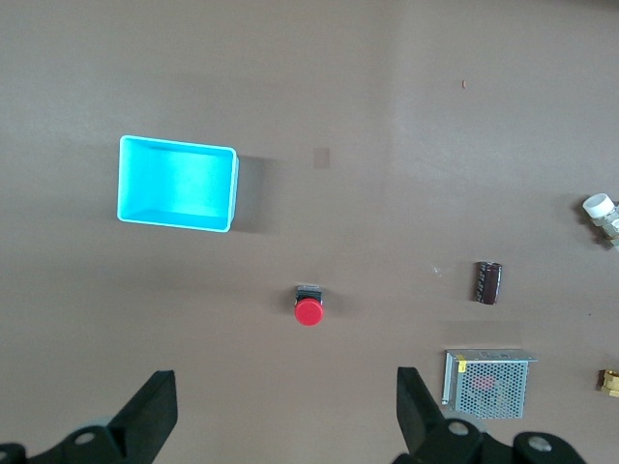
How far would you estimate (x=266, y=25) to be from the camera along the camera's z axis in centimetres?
51.4

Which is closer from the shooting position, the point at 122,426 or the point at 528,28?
the point at 122,426

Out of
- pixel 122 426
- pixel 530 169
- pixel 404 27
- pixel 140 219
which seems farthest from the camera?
pixel 530 169

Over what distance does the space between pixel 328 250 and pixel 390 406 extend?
0.927 feet

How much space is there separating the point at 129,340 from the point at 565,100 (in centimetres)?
75.1

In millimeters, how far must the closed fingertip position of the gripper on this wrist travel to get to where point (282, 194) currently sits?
409

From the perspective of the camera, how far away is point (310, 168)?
1.799ft

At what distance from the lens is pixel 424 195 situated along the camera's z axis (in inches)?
22.10

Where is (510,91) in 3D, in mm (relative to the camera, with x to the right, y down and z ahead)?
(288, -211, 542)

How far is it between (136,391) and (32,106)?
44.7 centimetres

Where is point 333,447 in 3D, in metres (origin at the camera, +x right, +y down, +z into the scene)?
(0.034, 0.352, 0.622)

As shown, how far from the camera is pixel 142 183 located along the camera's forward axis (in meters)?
0.52

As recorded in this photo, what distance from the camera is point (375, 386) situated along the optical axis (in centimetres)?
60.7

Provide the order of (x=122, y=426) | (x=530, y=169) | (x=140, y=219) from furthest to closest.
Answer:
1. (x=530, y=169)
2. (x=140, y=219)
3. (x=122, y=426)

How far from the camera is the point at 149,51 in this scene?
20.21 inches

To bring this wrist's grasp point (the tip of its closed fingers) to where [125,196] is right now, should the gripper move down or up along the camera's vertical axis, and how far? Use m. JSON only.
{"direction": "up", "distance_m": 0.114}

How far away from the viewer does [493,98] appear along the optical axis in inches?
21.37

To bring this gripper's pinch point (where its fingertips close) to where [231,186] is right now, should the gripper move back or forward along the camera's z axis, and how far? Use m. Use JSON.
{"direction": "forward", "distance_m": 0.313}

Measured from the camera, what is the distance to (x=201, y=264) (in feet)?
1.85

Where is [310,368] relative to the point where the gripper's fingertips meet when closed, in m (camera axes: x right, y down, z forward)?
(0.008, 0.150, 0.434)

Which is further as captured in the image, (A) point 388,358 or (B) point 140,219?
(A) point 388,358

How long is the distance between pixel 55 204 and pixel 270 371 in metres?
0.41

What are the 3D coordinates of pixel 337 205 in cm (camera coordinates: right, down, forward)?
(3.6, -4.6, 55.9)

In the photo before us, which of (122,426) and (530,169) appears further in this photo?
(530,169)

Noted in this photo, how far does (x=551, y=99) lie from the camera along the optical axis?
54.6cm

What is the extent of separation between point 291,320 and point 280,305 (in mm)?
29

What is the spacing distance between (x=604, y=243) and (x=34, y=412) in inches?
36.96
